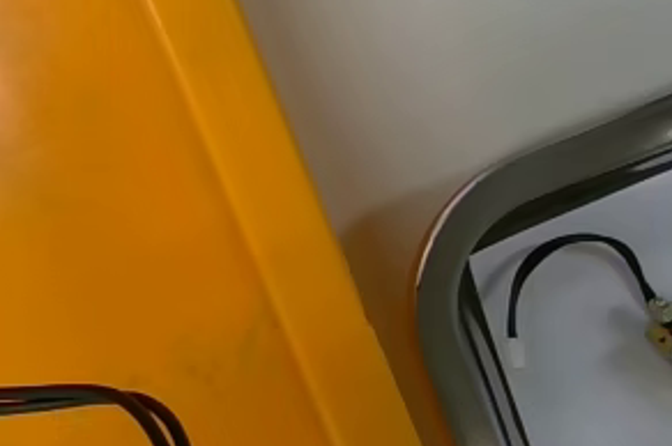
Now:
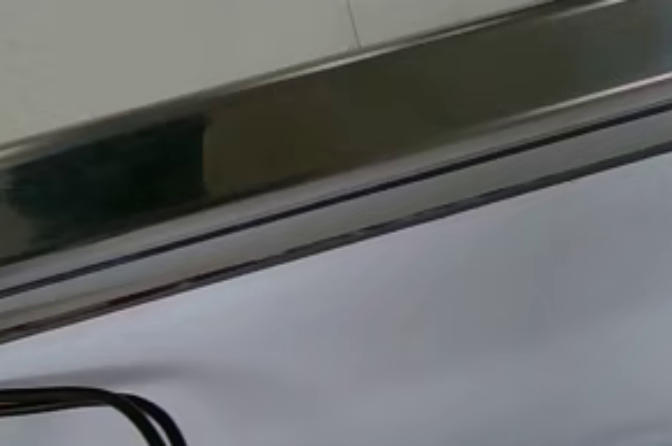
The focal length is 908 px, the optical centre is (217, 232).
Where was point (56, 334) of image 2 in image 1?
out of view
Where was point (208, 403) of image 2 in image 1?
out of view
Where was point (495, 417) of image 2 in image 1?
out of view
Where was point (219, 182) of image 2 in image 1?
out of view
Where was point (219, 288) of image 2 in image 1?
out of view
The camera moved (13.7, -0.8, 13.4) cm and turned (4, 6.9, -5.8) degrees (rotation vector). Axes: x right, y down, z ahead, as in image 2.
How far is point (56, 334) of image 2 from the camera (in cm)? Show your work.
Match in image 1: out of view, so can't triangulate
Depth by eye ≈ 12.6 cm
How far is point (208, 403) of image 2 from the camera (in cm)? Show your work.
Match in image 1: out of view, so can't triangulate
Depth by eye ≈ 12.9 cm
